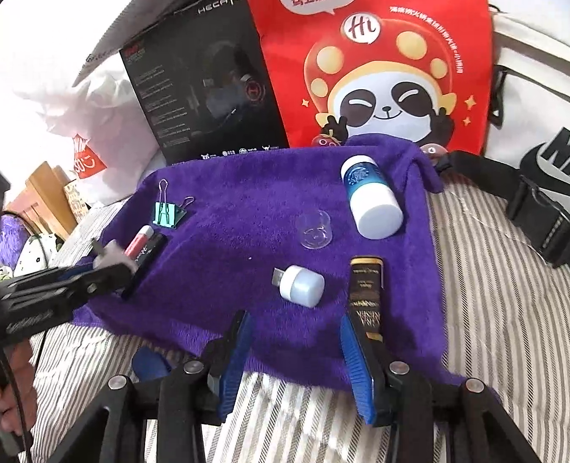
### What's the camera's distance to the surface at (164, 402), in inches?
The surface at (164, 402) sits about 2.2 in away.

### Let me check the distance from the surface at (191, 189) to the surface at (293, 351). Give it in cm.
Best guess: 24.3 cm.

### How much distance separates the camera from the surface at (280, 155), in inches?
Roughly 10.5 in from the viewpoint.

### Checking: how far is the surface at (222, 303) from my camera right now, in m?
Close to 0.187 m.

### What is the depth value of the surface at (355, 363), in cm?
Roughly 8.6 cm from the viewpoint.

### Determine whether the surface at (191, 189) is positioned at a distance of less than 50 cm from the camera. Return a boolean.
True

